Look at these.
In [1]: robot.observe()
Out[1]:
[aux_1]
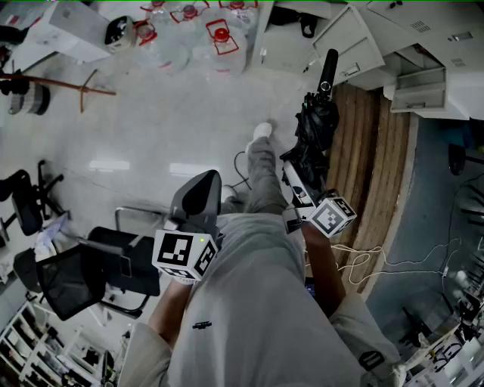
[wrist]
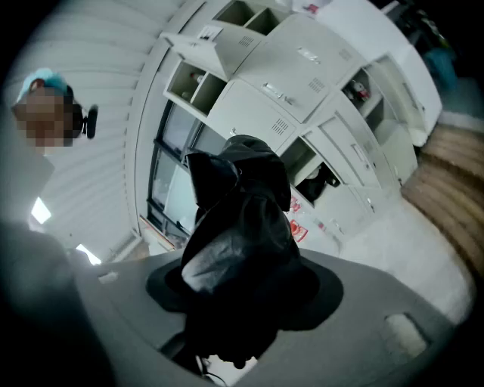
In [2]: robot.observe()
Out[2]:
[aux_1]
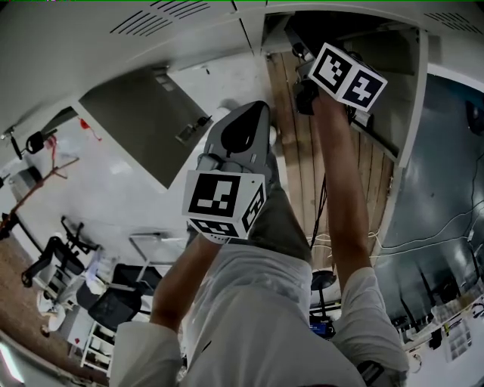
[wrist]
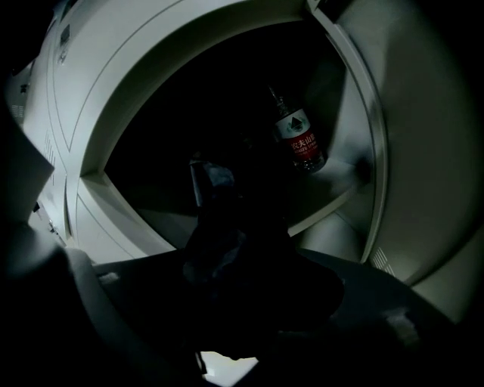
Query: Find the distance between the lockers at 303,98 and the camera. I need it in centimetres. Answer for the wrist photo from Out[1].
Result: Roughly 43.2cm.
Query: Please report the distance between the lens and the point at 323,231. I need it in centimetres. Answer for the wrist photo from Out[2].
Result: Roughly 29.5cm.
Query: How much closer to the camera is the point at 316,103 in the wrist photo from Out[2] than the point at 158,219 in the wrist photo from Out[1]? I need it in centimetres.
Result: 221.0cm.
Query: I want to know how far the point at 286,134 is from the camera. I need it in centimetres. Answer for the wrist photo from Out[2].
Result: Roughly 18.1cm.
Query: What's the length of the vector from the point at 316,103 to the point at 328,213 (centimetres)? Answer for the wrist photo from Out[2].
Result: Roughly 18.2cm.
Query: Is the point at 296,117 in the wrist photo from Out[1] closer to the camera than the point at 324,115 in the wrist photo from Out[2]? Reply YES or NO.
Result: NO.
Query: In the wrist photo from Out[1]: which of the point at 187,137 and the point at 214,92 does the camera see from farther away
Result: The point at 187,137.
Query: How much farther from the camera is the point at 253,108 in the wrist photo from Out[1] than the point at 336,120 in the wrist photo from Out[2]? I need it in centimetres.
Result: 38.3cm.
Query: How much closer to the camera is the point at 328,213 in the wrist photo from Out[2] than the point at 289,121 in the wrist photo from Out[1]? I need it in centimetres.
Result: 35.5cm.
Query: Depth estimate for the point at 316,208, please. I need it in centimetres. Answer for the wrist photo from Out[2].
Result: Roughly 15.4cm.
